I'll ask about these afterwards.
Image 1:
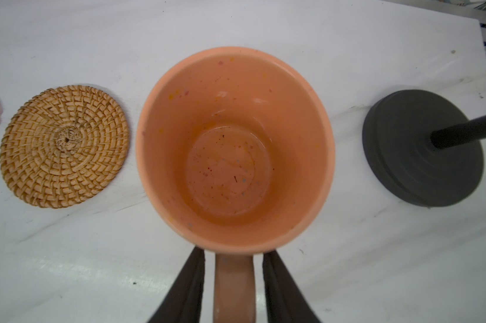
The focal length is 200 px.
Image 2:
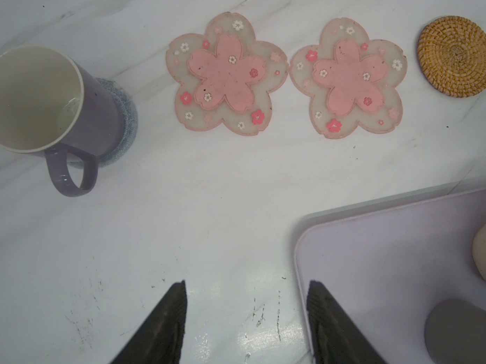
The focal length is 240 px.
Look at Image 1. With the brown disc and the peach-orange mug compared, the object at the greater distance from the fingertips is the brown disc.
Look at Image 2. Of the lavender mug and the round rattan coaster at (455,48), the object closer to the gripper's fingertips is the lavender mug.
